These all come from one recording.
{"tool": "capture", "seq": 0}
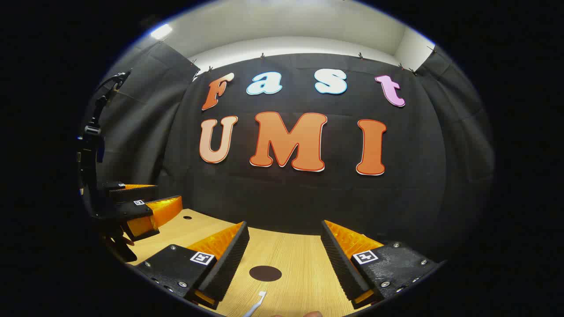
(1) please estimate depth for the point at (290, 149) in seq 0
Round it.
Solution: About 71cm
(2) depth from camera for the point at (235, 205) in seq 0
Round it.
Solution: About 77cm
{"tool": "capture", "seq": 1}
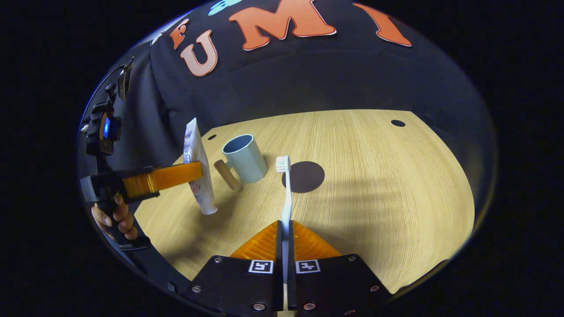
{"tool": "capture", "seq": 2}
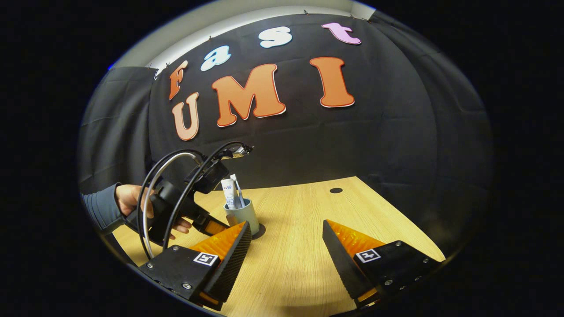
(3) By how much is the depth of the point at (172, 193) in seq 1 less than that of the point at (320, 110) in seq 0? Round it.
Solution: 34cm
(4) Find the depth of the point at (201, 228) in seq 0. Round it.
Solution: About 59cm
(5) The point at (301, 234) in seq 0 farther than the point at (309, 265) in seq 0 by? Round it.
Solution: About 33cm
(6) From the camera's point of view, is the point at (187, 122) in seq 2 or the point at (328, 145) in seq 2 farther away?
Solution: The point at (187, 122) in seq 2
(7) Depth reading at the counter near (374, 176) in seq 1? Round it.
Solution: About 23cm
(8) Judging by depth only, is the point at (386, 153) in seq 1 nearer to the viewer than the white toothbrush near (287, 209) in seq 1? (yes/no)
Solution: No
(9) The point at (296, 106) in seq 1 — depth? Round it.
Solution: About 59cm
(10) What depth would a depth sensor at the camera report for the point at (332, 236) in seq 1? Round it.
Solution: About 17cm
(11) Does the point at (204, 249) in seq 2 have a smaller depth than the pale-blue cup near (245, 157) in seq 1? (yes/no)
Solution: Yes
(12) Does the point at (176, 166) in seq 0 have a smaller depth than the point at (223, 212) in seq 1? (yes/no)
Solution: No
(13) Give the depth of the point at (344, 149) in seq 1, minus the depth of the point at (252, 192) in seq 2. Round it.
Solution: -39cm
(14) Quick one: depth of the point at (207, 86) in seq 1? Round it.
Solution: About 59cm
